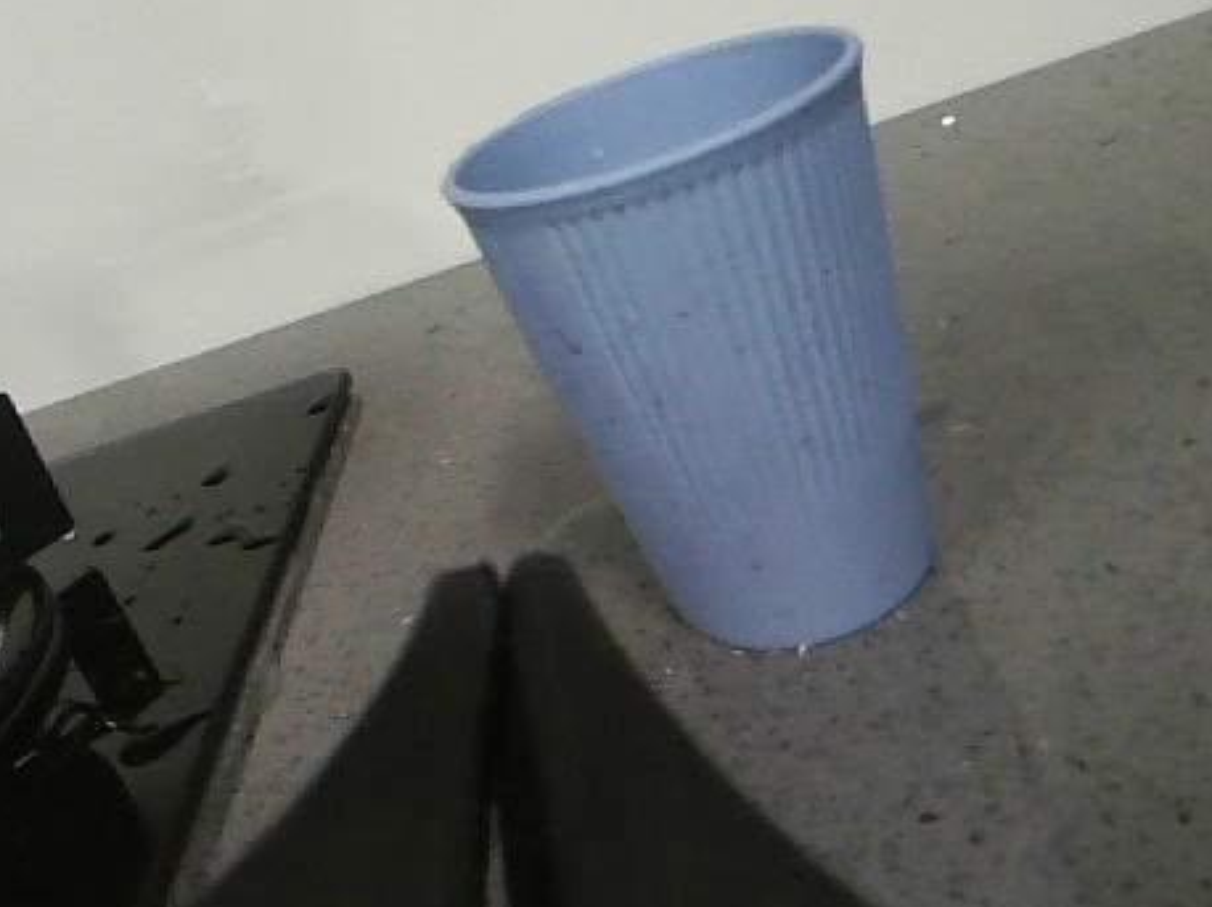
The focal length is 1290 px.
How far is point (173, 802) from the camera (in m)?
0.27
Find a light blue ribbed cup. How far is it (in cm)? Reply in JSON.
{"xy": [710, 363], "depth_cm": 22.4}
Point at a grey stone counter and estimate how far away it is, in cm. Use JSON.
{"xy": [1133, 495], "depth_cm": 26.1}
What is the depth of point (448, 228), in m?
0.57
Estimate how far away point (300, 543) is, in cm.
37.8
